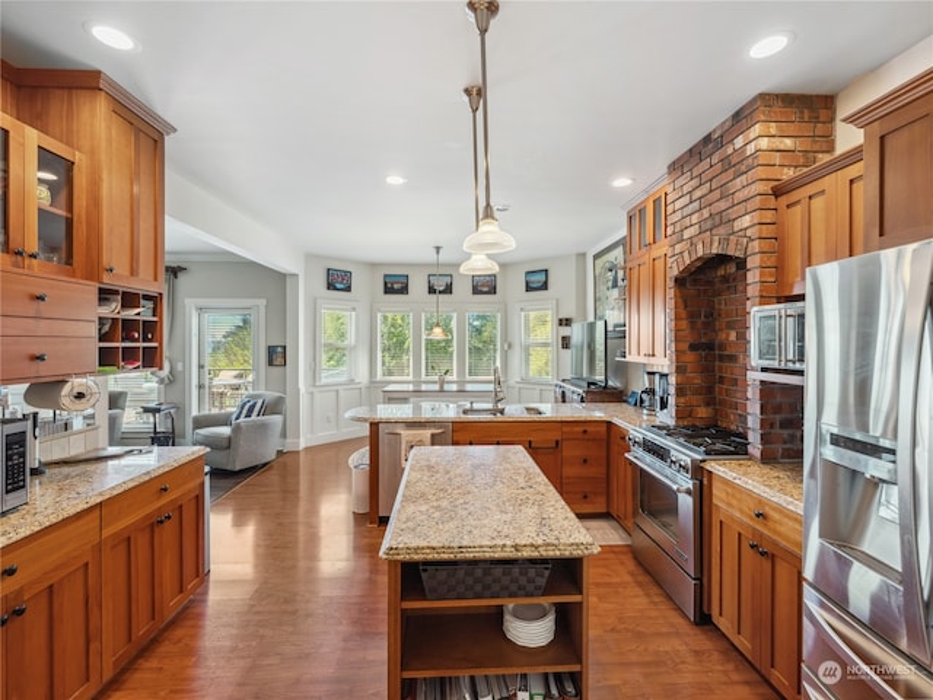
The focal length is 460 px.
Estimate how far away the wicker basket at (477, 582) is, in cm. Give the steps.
Edges: (421, 582), (549, 578)
Physical size ~ 38.5 cm
Apparent size = sqrt((549 - 421)**2 + (582 - 578)**2) = 128 px
Depth = focal length * physical size / apparent size = 460 * 38.5 / 128 = 138.4 cm
